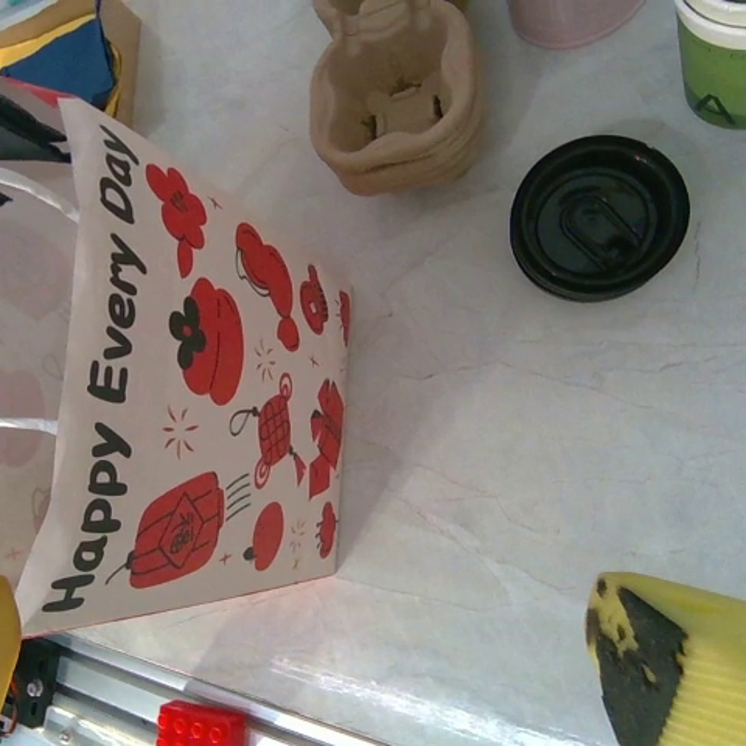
Question: Which is farther from the tips of the gripper's fingers, the black lid or the bag at [145, 327]?
Answer: black lid

Question: Looking at the frame, which way is the lidless green cup from the bag at [145, 327], up or down?
Answer: up

Question: In the wrist camera image, does the lidless green cup need to be moved right or left to be at the bag at [145, 327]?
Answer: left

Question: If the camera-carrying gripper advances 10 cm, do the fingertips travel past the point even with the lidless green cup?
Answer: no

